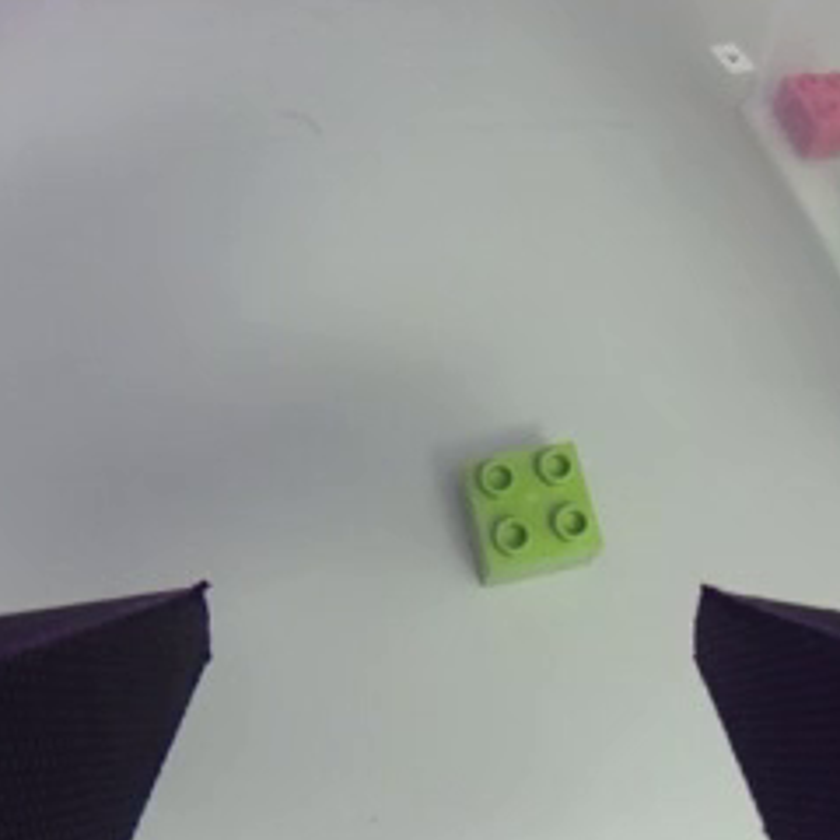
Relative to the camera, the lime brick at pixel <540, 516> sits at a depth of 20.9cm.
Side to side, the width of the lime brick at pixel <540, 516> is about 3.3cm.
